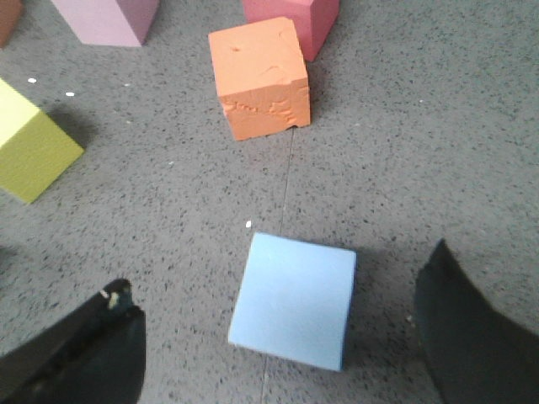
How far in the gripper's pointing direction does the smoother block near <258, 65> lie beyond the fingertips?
0.202 m
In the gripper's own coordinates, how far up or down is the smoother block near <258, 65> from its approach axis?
0.052 m up
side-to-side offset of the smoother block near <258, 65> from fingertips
0.010 m to the left
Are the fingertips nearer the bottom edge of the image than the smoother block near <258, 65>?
yes
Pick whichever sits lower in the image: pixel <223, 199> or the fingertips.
the fingertips
